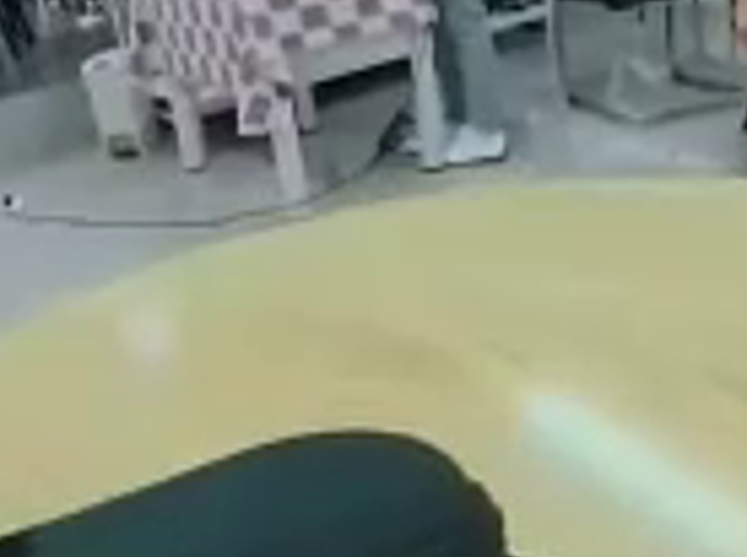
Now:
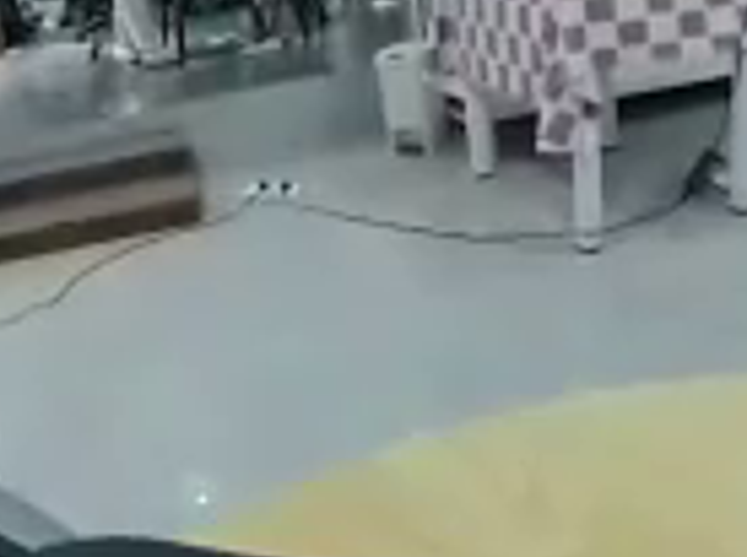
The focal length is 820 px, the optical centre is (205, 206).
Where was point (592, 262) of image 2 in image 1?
[302, 228]
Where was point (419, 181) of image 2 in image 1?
[135, 181]
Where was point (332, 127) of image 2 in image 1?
[46, 140]
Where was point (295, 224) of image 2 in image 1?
[21, 234]
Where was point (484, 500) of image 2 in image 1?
[147, 317]
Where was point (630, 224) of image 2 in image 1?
[332, 191]
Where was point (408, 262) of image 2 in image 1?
[132, 256]
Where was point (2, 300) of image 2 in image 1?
out of view
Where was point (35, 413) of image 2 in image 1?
out of view
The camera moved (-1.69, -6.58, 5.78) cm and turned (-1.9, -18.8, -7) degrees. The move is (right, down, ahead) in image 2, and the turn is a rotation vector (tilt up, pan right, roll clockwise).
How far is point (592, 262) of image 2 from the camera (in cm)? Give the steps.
Same point in image 1: (302, 228)
Lens distortion: too large to triangulate
Estimated depth ≈ 199.9 cm
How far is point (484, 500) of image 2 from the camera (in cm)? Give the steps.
Same point in image 1: (147, 317)
Lens distortion: too large to triangulate
Estimated depth ≈ 27.6 cm
